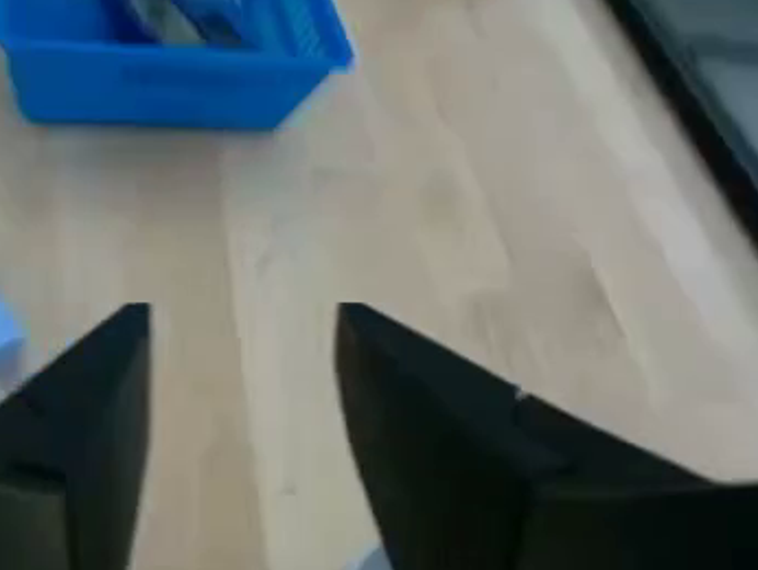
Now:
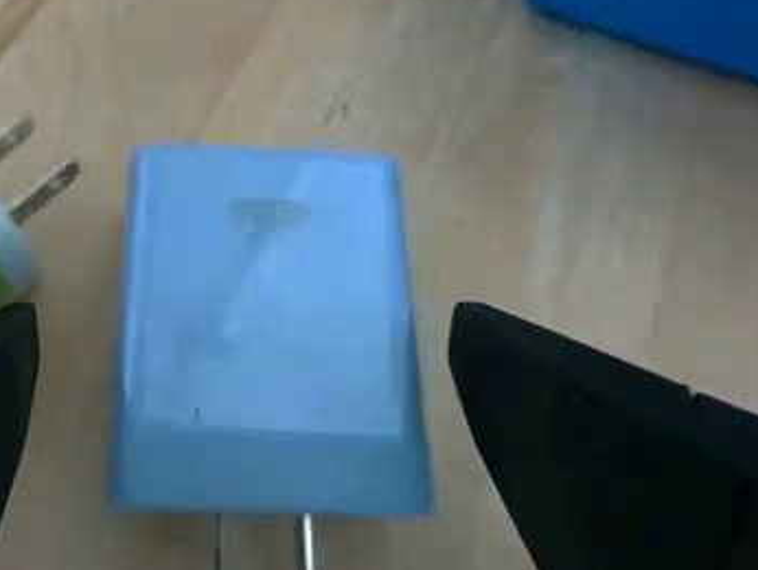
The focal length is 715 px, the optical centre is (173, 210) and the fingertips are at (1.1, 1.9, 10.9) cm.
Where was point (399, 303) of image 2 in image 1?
out of view
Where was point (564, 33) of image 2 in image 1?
[54, 127]
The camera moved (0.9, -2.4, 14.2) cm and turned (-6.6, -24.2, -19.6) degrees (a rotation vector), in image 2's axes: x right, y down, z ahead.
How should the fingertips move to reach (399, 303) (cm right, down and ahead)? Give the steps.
In image 1: out of view, so can't triangulate
Depth by eye ≈ 10.5 cm
Right of the camera = (x − centre x) × depth ÷ focal length = (399 − 173) × 10.5 ÷ 715 = 3.3 cm
Down from the camera = (y − centre y) × depth ÷ focal length = (303 − 210) × 10.5 ÷ 715 = 1.4 cm
Offset = (right, down, depth) − fingertips = (3.3, 1.4, 10.5) − (1.1, 1.9, 10.9) = (2.2, -0.5, -0.4) cm
Between the fingers? maybe
